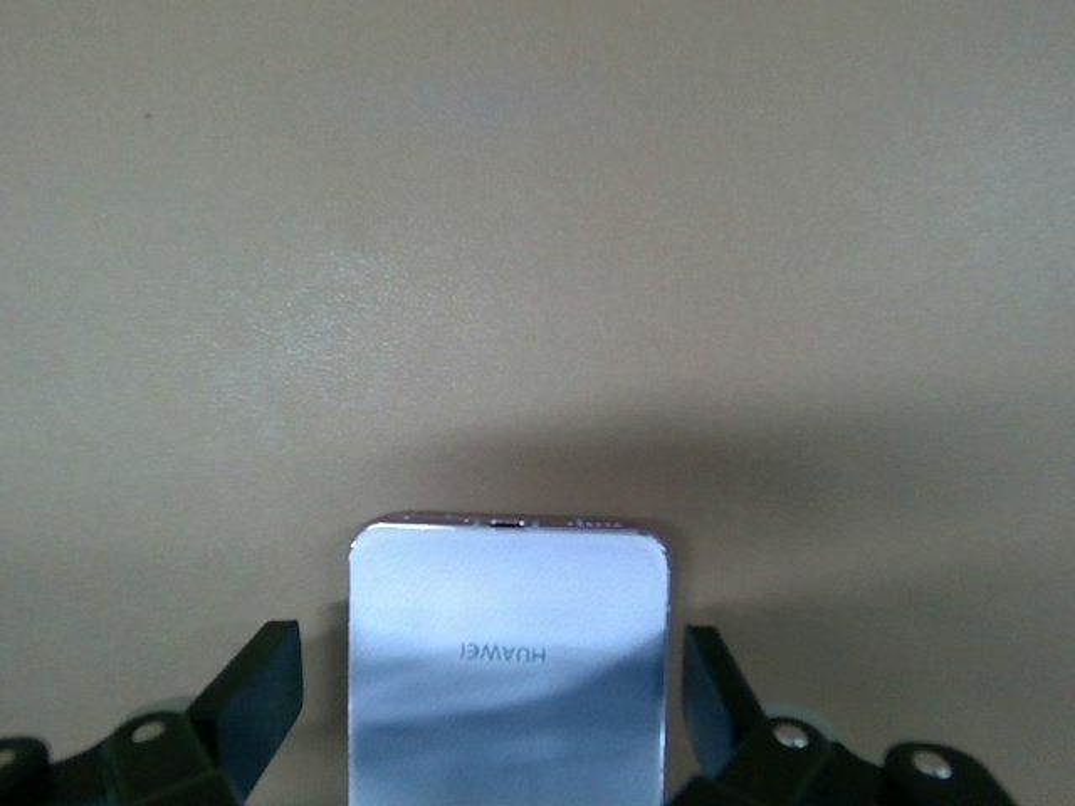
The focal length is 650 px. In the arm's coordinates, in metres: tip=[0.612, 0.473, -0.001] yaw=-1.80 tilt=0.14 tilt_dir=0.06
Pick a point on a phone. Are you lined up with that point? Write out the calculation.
Phone: at (509, 637)
Going straight down, the gripper lands at: (498, 642)
Offset right in the picture ≈ 0.004 m
Offset up in the picture ≈ 0.005 m
Picture right, in the arm's axes = (cos(yaw), sin(yaw)) = (cos(-1.80), sin(-1.80)) = (-0.227, -0.974)
Picture up, in the arm's axes = (-sin(yaw), cos(yaw)) = (0.974, -0.227)
Move = offset right × picture right + offset up × picture up = 0.004 × (-0.227, -0.974) + 0.005 × (0.974, -0.227) = (0.004, -0.005) m
New position = tip + move = (0.612, 0.473) + (0.004, -0.005) = (0.616, 0.468) m
Length of the move = √(0.004² + (-0.005)²) = 0.006 m
Lined up (within 0.02 m)? 0.006 < 0.02, so yes
